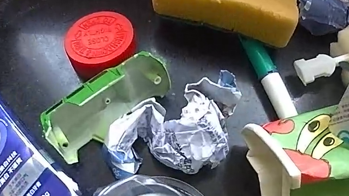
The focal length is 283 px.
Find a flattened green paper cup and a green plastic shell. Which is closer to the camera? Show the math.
Flattened green paper cup: pixel (317, 153), depth ≈ 11.5 cm
Green plastic shell: pixel (110, 103), depth ≈ 16.1 cm
Depths: 11.5 < 16.1
Closer to the camera: flattened green paper cup
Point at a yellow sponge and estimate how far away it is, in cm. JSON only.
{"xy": [225, 2], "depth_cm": 16.7}
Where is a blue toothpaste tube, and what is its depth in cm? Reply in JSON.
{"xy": [9, 153], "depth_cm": 15.4}
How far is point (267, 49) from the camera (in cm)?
19.7
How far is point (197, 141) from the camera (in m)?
0.138
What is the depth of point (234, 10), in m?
0.169
